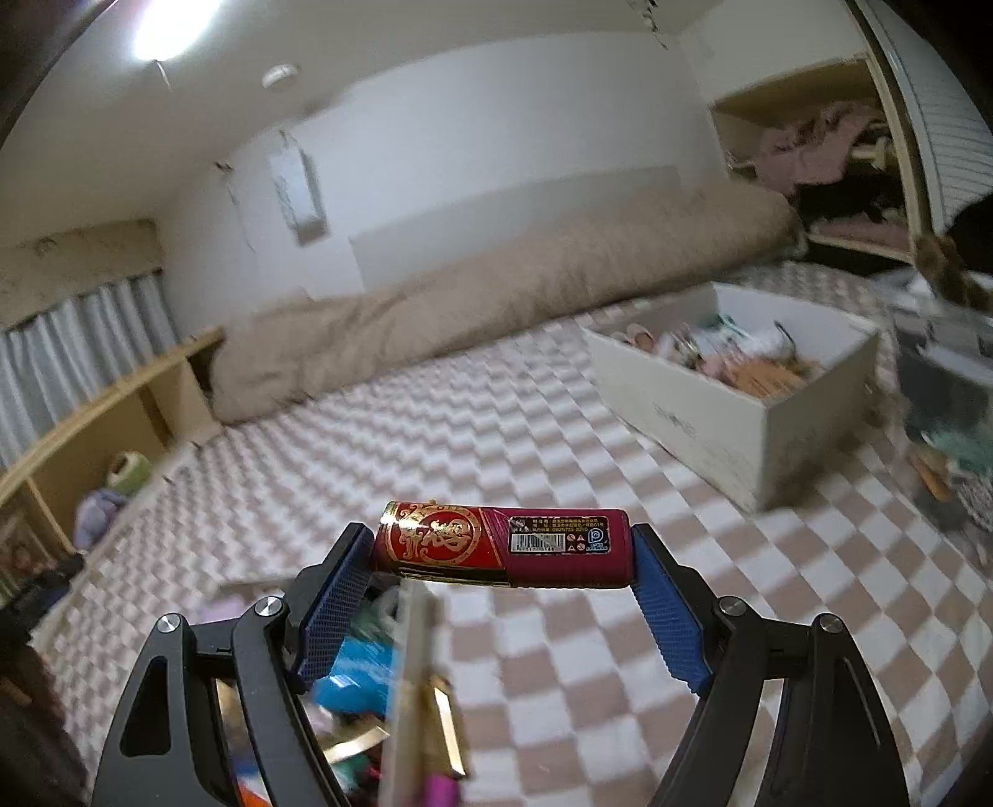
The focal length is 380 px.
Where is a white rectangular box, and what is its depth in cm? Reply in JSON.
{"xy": [733, 404], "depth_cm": 27.1}
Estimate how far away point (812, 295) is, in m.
0.642
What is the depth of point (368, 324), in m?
1.021
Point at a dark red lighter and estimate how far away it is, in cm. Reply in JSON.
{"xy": [503, 547], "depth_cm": 10.6}
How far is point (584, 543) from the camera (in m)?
0.105
